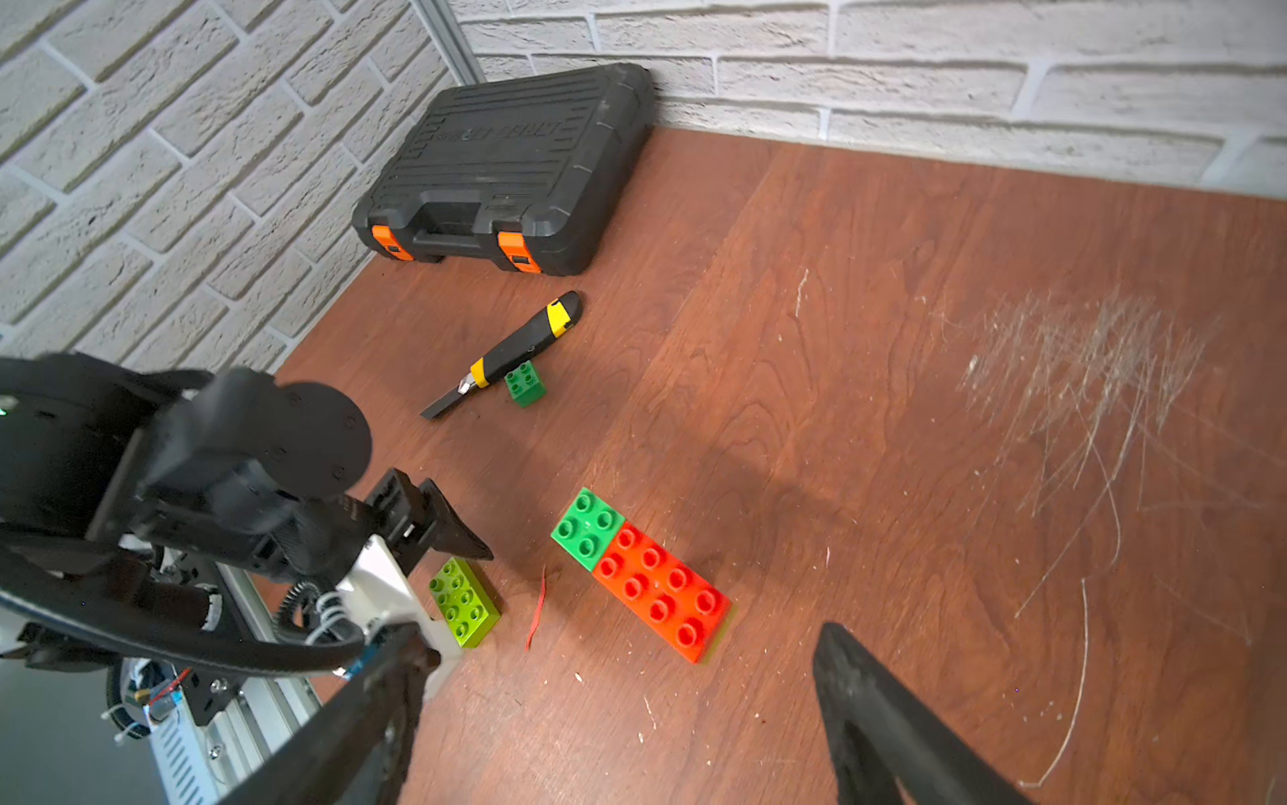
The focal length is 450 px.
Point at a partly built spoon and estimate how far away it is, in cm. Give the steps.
Pixel: (648, 584)
Edge pixels: (565, 514), (714, 634)
Span in the image = sqrt((714 - 565)^2 + (634 - 514)^2) = 191 px
Actual span ≈ 9.3 cm
Distance from the camera = focal length * actual span / span in the image = 450 * 9.3 / 191 = 21.9 cm
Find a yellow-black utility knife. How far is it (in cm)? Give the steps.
Pixel: (516, 349)
Edge pixels: (429, 419), (580, 300)
Span in the image = sqrt((580 - 429)^2 + (419 - 300)^2) = 192 px
Actual span ≈ 20.3 cm
Distance from the camera = focal length * actual span / span in the image = 450 * 20.3 / 192 = 47.6 cm
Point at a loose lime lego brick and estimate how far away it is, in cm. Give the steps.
Pixel: (464, 600)
Edge pixels: (443, 565), (484, 637)
Span in the image = sqrt((484 - 443)^2 + (637 - 565)^2) = 83 px
Actual span ≈ 6.8 cm
Distance from the camera = focal length * actual span / span in the image = 450 * 6.8 / 83 = 36.9 cm
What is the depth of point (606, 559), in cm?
22.8
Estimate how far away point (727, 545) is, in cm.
34.4
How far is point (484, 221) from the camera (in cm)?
49.8
